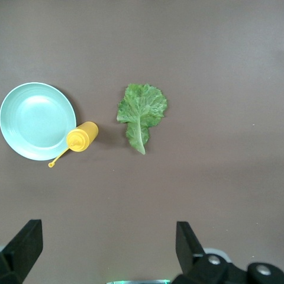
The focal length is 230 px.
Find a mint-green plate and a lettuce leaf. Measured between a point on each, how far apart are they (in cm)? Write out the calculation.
Mint-green plate: pixel (37, 120), depth ≈ 59.7 cm
Lettuce leaf: pixel (142, 113), depth ≈ 56.8 cm
Offset in the image plane ≈ 27.2 cm
Depth offset = 59.7 - 56.8 = 2.9 cm
Straight-line distance = sqrt(offset in the image plane^2 + depth offset^2) = sqrt(27.2^2 + 2.9^2) = 27.4 cm
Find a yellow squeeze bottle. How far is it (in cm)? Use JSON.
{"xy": [82, 137], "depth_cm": 45.5}
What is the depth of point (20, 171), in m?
0.637
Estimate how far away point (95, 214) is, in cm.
65.6
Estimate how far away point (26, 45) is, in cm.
56.3
